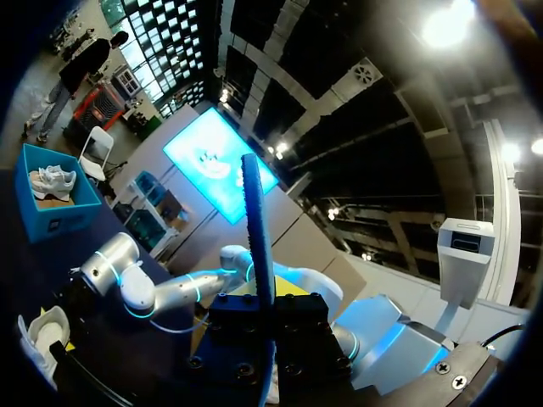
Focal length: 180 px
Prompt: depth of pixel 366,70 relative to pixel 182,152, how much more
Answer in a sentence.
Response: It's 149 cm deeper.

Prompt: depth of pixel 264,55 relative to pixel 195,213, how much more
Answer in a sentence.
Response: It's 219 cm deeper.

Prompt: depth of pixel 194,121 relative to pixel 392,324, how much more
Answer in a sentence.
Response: It's 116 cm deeper.

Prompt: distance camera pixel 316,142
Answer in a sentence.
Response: I'd estimate 567 cm.

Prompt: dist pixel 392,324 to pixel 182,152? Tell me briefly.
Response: 182 cm

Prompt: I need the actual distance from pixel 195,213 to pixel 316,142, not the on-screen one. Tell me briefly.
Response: Somewhere around 497 cm.

